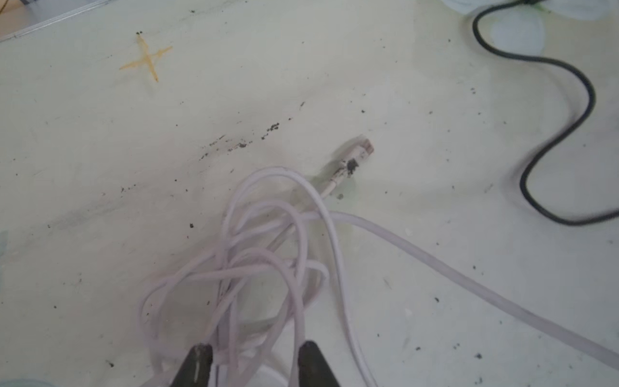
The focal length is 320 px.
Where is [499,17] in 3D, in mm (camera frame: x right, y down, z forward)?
(122, -109, 233)

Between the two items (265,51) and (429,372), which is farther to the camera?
(265,51)

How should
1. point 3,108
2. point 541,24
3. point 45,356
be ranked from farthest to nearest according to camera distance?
point 541,24 > point 3,108 > point 45,356

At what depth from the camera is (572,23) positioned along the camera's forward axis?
239 mm

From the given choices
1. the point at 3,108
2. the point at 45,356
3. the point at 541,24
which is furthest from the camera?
the point at 541,24

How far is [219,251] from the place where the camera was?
0.163 meters

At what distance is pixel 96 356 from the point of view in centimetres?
14.5

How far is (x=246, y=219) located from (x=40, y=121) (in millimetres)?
137

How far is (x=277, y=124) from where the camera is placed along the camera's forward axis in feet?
0.624

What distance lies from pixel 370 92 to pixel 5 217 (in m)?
0.219

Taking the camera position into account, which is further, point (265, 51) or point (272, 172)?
point (265, 51)

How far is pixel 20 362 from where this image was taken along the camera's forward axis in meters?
0.138

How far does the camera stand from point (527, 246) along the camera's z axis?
7.65 inches

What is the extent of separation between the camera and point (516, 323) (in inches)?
7.19

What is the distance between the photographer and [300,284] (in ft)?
0.529

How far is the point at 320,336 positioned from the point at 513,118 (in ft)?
0.538

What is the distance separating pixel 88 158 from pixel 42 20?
0.363 ft

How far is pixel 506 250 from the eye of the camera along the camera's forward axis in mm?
192

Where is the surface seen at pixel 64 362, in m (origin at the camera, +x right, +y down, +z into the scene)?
(-0.118, 0.077, 0.142)

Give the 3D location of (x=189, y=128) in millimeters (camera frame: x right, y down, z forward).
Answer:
(-71, -36, 181)

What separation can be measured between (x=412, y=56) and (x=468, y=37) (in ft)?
0.133

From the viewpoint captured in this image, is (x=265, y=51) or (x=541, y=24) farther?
(x=541, y=24)

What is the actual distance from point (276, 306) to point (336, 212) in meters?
0.056
